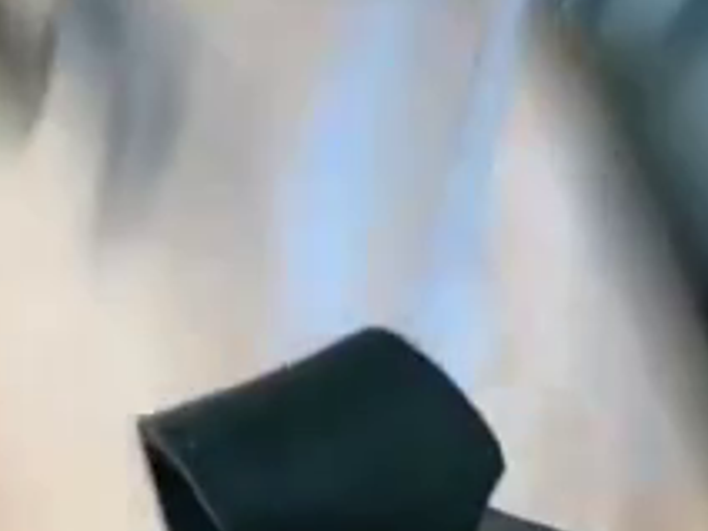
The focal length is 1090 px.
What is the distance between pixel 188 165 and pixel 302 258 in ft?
0.17

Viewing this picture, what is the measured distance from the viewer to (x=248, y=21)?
1.347 ft

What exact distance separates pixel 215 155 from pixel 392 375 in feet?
0.96

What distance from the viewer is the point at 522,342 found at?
0.41 meters

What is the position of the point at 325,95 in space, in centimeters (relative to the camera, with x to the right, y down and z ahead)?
(-1.2, -6.4, 41.5)

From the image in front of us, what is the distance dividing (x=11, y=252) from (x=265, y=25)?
0.14 meters

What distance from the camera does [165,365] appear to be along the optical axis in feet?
1.10

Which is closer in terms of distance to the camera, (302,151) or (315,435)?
(315,435)

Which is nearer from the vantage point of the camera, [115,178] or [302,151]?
[115,178]

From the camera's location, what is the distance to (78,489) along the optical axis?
0.31 m

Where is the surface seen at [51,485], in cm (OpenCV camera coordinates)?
(-8.8, 6.4, 30.4)

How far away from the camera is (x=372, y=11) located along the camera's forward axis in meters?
0.44

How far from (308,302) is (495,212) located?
9.8 centimetres

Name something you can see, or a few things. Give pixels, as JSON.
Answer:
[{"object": "black rubber band", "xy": [322, 469]}]

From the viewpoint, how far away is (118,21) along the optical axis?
15.00 inches

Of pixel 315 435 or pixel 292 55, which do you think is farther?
pixel 292 55

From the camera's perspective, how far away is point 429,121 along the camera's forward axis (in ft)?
1.43

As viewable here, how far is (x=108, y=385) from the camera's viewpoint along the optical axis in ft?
1.07
